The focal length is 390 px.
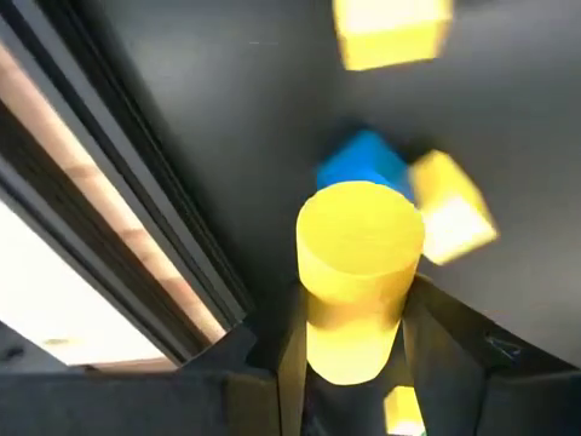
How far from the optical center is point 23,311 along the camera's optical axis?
0.931 ft

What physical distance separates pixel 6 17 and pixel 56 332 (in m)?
0.241

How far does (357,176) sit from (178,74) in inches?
3.07

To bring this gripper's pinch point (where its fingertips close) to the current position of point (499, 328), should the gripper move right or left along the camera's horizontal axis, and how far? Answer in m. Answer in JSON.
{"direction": "right", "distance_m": 0.020}

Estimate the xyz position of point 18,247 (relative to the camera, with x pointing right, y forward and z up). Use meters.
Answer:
(-0.154, 0.234, -0.017)

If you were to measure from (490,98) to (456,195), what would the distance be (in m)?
0.040

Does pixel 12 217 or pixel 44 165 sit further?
pixel 12 217

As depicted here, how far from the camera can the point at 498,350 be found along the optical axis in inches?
2.43

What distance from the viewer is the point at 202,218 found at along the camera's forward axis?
0.204 metres

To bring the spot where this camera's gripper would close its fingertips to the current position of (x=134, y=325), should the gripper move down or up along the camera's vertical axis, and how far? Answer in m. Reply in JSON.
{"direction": "down", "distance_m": 0.047}

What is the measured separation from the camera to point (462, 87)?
14.5 centimetres

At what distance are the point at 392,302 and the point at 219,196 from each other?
0.124 meters

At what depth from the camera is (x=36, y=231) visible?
0.196 meters

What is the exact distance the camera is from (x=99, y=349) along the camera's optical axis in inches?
12.32

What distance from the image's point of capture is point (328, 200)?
0.089 meters

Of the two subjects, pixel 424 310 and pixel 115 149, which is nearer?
pixel 424 310

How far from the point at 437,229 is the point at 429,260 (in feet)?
0.224

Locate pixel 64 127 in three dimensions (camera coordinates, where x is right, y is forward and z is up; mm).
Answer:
(-96, 175, 39)

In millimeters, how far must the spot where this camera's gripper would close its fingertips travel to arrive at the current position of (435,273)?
131

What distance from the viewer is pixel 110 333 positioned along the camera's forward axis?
0.295 m

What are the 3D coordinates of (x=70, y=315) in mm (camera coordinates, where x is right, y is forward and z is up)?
(-151, 282, -68)

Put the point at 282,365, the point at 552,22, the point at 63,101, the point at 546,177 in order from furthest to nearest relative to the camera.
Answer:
the point at 546,177 > the point at 63,101 > the point at 552,22 > the point at 282,365

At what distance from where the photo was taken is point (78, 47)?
14.0cm

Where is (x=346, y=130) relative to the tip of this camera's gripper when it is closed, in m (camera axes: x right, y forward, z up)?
(0.005, 0.054, 0.057)

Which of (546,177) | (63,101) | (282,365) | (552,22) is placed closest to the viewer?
(282,365)

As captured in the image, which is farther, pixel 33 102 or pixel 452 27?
pixel 33 102

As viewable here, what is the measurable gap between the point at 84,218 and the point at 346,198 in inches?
6.32
